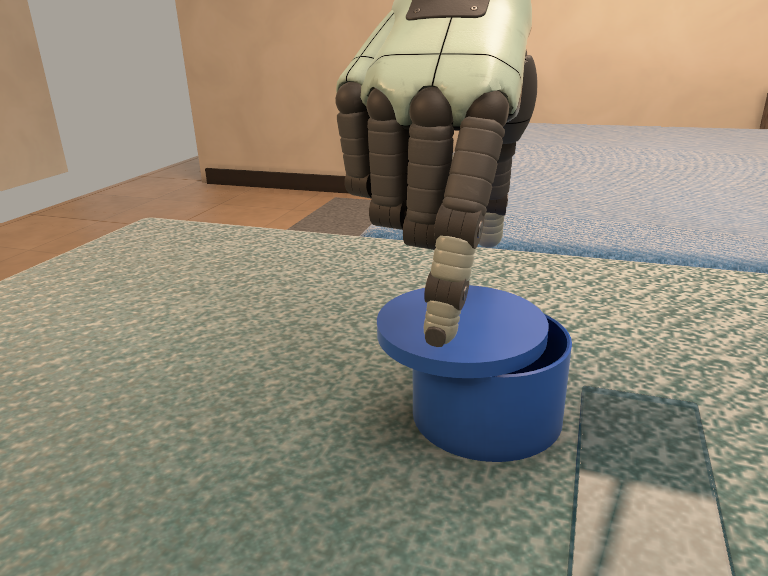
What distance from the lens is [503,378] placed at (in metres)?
0.272

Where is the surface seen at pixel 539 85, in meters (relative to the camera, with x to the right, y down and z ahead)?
(0.777, -1.012, 3.012)

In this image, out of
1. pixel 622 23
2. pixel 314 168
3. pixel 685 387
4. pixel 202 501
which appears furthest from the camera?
pixel 314 168

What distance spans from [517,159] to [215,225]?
1449 millimetres

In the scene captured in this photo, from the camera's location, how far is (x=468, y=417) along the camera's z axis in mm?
285

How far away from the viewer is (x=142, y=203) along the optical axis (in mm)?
3480

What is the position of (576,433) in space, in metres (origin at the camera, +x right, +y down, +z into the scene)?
(0.099, 0.075, 0.310)

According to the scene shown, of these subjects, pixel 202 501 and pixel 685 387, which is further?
pixel 685 387

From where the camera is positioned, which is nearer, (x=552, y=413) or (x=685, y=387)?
(x=552, y=413)

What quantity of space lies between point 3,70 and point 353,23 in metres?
2.272

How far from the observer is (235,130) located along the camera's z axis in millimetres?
3671

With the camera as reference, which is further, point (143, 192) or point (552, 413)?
point (143, 192)

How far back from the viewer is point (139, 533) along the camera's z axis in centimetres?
25.6

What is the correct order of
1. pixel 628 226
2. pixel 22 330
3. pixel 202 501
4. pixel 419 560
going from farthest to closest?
pixel 628 226 → pixel 22 330 → pixel 202 501 → pixel 419 560

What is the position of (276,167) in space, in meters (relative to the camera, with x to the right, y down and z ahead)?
(-0.656, -0.735, 3.679)

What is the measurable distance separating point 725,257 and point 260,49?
2.953 m

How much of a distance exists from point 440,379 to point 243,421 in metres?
0.114

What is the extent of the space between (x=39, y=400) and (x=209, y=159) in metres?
3.686

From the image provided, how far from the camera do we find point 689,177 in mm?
1656

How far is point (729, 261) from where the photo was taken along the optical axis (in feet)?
3.642

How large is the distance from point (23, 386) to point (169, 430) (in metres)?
0.113

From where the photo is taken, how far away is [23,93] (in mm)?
3893

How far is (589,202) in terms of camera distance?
146.0cm
